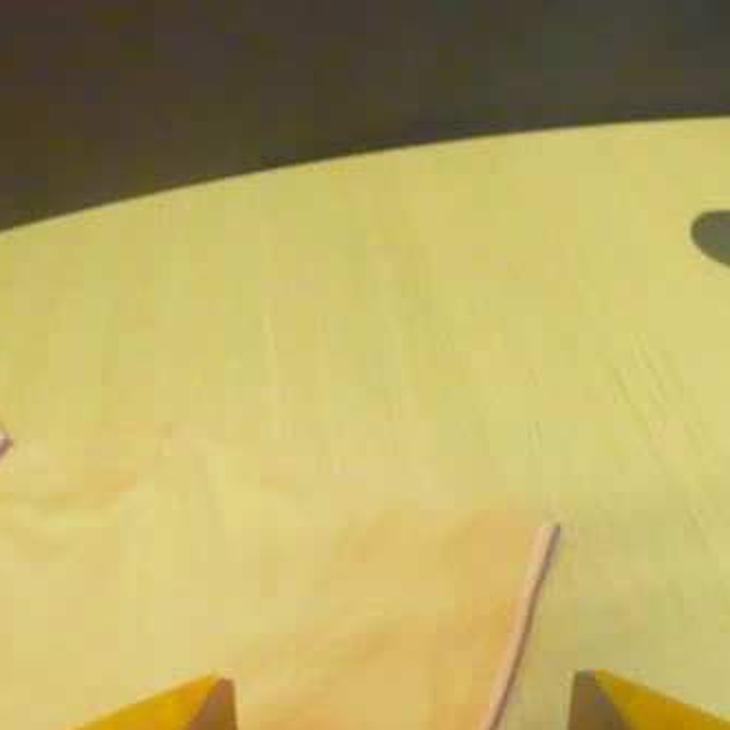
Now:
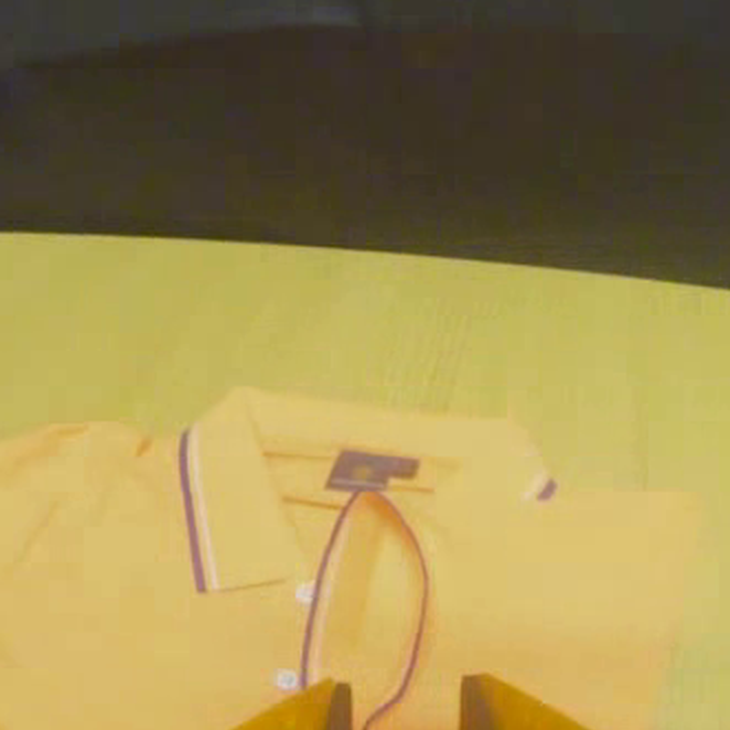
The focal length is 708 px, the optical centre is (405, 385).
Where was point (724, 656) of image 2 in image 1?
[167, 588]
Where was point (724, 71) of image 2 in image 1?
out of view
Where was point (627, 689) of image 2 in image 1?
[54, 645]
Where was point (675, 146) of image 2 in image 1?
[107, 56]
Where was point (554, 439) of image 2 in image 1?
[15, 394]
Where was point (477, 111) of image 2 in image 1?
out of view
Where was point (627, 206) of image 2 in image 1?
[91, 131]
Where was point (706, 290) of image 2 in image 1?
[209, 187]
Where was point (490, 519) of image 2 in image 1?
out of view
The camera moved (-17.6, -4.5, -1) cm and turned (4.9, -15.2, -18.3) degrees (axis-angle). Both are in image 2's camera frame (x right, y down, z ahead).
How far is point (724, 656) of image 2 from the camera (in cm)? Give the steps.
In image 1: (167, 588)
Lens distortion: too large to triangulate
Depth ≈ 24.9 cm
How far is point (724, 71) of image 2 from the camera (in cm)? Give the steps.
In image 1: out of view, so can't triangulate
Depth ≈ 35.8 cm
